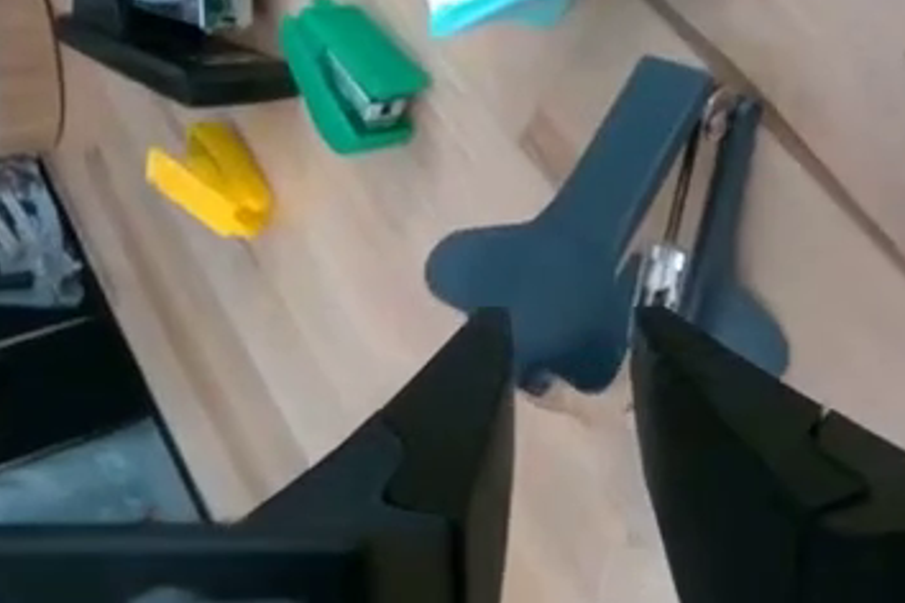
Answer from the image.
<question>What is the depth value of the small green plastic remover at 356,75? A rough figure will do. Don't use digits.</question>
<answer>nineteen centimetres</answer>
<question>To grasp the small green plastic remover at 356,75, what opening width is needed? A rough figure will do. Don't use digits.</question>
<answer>three centimetres</answer>
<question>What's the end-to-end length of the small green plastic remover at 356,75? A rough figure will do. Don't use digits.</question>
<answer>four centimetres</answer>
